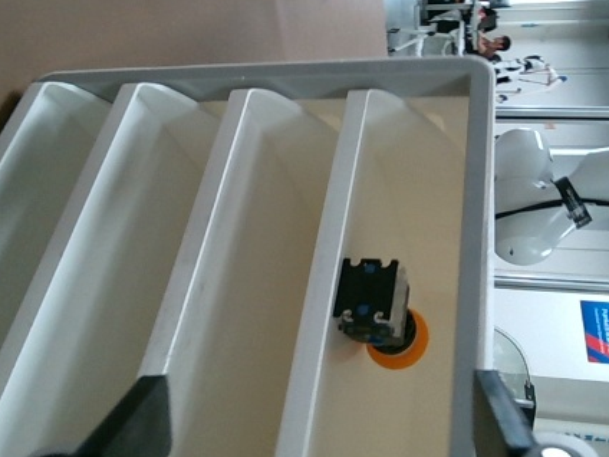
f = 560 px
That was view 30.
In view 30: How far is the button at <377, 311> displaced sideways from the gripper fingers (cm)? Right: 1.9 centimeters
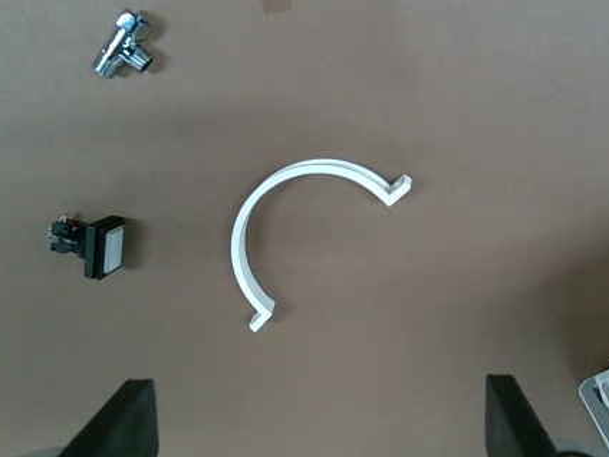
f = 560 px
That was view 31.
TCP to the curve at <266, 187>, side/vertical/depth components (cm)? Left: 7.0 centimeters; up: 2.5 centimeters; forward: 32.1 centimeters
